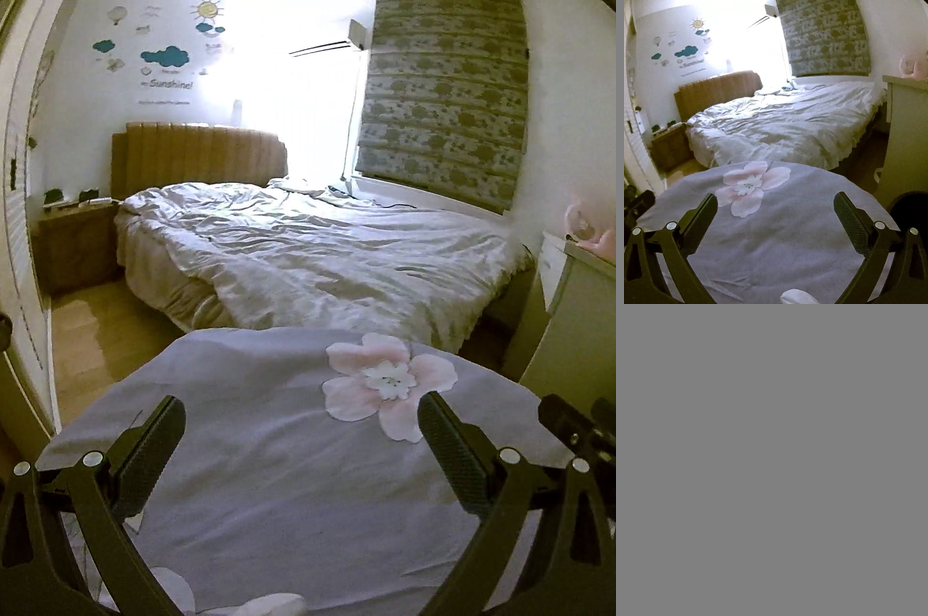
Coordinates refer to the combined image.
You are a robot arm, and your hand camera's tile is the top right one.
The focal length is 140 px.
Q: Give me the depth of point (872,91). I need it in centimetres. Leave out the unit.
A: 105.0
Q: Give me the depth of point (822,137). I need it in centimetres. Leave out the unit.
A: 63.3
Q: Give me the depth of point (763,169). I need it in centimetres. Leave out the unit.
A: 34.2
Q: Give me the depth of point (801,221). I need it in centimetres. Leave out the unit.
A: 19.6
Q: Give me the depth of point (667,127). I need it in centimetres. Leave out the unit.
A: 172.5
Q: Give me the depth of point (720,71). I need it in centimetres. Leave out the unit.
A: 215.6
